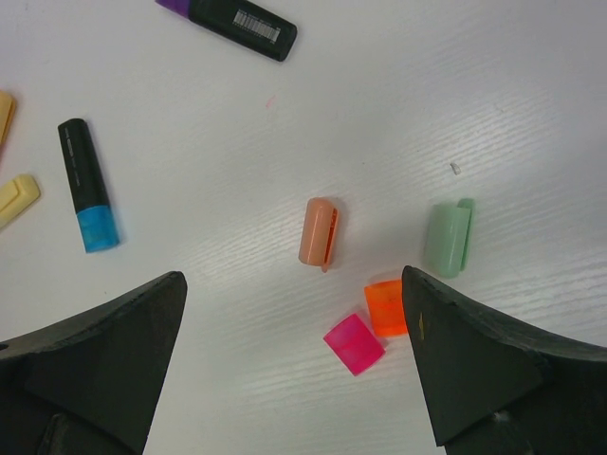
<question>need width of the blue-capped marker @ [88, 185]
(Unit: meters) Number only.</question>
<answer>0.025</answer>
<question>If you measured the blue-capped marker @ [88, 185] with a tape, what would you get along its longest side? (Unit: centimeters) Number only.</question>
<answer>10.4</answer>
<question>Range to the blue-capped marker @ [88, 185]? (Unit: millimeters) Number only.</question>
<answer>284</answer>
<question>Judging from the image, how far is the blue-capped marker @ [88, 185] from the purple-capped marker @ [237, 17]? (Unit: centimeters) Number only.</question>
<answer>16.6</answer>
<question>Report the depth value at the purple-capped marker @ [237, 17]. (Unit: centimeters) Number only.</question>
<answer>23.6</answer>
